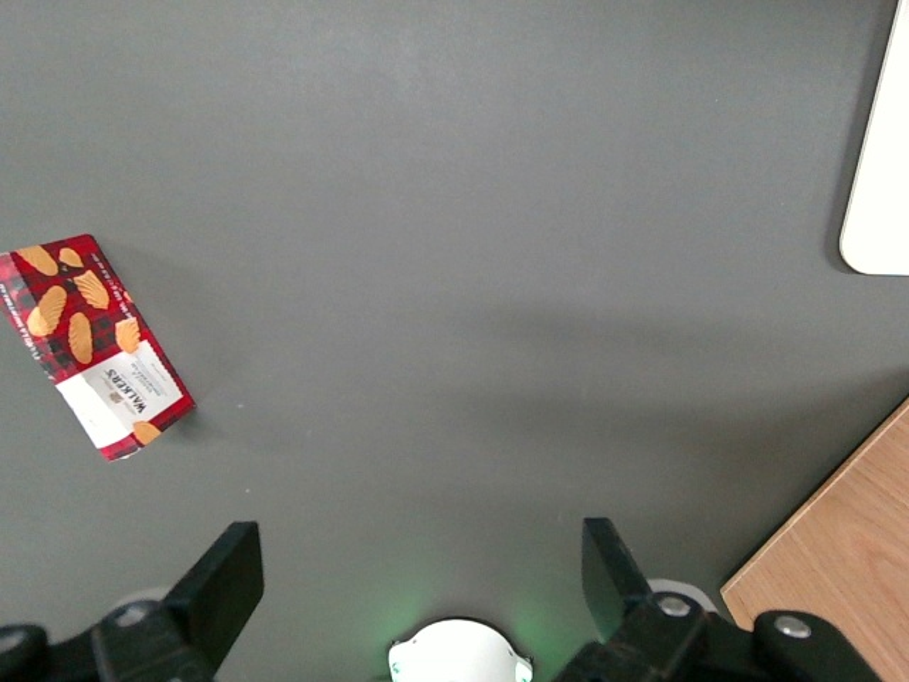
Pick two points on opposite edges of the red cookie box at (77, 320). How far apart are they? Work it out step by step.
True size ≈ 21.0 cm
Opposite edges: (31, 247), (154, 440)
Size in pixels = √((154 - 31)² + (440 - 247)²) = 229 px
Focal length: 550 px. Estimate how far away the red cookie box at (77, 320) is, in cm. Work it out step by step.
Depth = focal length × true size / size in pixels = 550 × 21.0 / 229 = 50.4 cm
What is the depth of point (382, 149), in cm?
52.4
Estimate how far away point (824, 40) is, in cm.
47.2
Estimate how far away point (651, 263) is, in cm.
54.3
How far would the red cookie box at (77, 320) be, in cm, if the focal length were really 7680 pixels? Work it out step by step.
Depth = focal length × true size / size in pixels = 7680 × 21.0 / 229 = 704.3 cm
